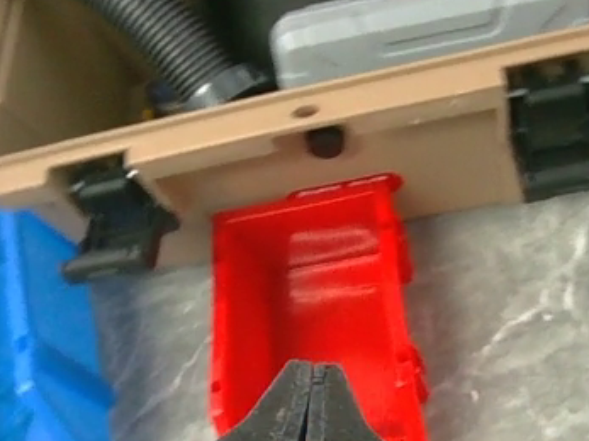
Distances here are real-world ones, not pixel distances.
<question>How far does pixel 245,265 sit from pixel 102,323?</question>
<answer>It comes to 14.7 cm.</answer>
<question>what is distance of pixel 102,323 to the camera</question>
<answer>Its depth is about 58.1 cm.</answer>
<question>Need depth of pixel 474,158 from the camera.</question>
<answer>Somewhere near 45.9 cm.</answer>
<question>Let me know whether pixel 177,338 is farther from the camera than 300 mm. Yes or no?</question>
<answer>Yes.</answer>
